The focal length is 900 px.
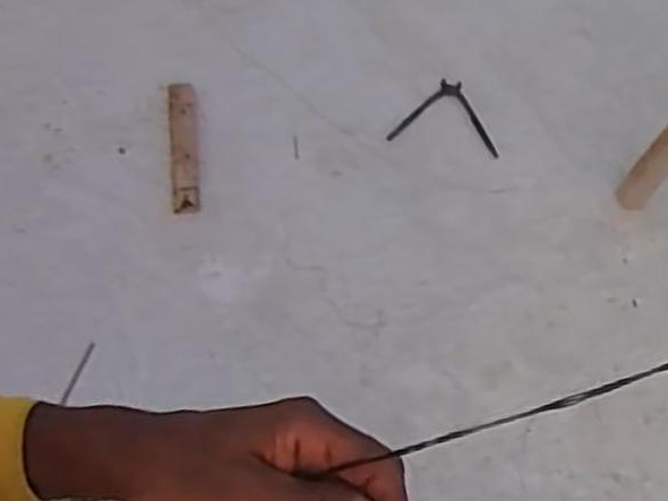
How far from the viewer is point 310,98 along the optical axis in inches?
74.40

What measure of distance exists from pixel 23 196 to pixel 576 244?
3.508 feet

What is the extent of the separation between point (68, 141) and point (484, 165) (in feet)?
2.747

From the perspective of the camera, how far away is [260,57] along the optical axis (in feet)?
6.209

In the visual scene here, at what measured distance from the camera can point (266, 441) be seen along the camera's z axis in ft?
1.334

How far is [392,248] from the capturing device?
173.7 centimetres

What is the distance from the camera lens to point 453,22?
1984 millimetres

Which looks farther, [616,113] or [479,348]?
[616,113]

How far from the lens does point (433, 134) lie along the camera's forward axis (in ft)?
6.163

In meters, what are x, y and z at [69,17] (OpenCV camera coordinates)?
(-0.551, -0.487, 1.898)

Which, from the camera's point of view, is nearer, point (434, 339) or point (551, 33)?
point (434, 339)

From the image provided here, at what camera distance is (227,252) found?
67.53 inches

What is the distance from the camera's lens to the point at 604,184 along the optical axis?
182.6 centimetres

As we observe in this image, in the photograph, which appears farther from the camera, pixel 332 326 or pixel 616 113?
pixel 616 113

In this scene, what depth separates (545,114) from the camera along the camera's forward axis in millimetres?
1927

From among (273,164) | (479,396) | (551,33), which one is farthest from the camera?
(551,33)

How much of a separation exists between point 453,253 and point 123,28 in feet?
2.742

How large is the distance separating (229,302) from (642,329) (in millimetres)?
789

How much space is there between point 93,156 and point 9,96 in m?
0.214

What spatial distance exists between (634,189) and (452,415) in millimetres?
558

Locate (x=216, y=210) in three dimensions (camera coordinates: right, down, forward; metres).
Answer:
(-0.228, -0.077, 1.764)

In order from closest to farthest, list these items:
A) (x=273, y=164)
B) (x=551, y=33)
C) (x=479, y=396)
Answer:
(x=479, y=396) → (x=273, y=164) → (x=551, y=33)

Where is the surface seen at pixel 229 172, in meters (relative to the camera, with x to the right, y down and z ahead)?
(-0.208, -0.156, 1.802)
